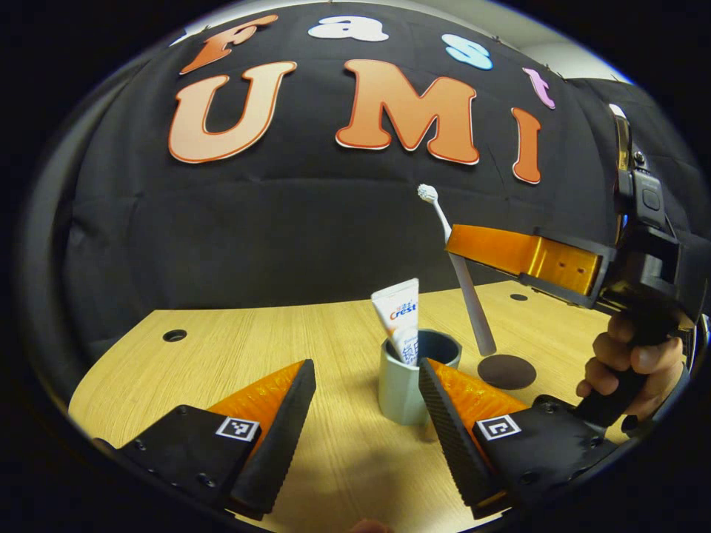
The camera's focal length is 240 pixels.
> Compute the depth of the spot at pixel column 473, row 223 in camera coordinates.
Approximately 57.2 cm
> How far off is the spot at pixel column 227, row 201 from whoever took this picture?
Approximately 42.7 cm
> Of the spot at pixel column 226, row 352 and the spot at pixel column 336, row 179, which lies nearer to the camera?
The spot at pixel column 226, row 352
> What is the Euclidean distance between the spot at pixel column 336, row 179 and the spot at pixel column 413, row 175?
Approximately 17.9 cm
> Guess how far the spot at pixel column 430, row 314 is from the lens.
Approximately 50.1 cm
